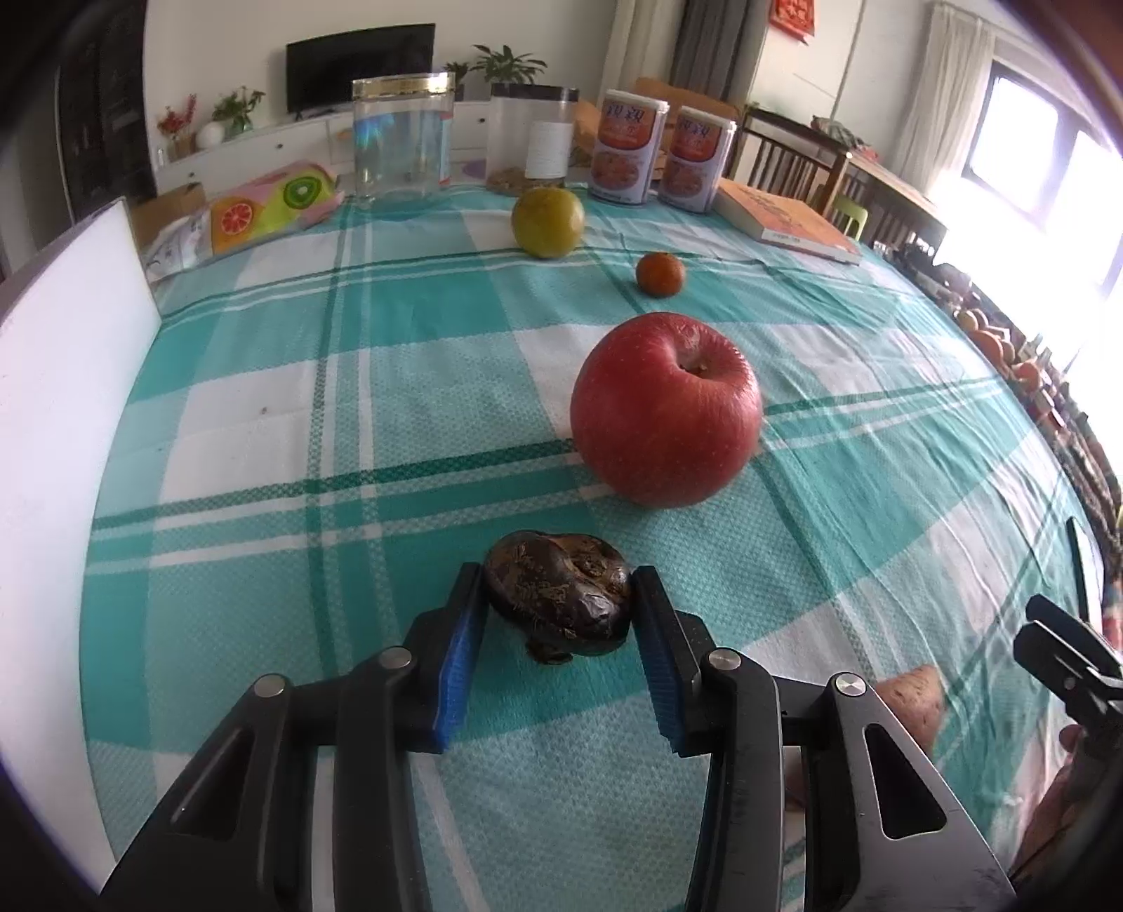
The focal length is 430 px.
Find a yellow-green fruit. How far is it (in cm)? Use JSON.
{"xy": [547, 217], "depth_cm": 24.5}
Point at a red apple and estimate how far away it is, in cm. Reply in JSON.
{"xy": [665, 407], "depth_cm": 12.1}
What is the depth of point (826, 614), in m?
0.14
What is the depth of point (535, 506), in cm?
15.3
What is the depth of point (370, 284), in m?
0.23
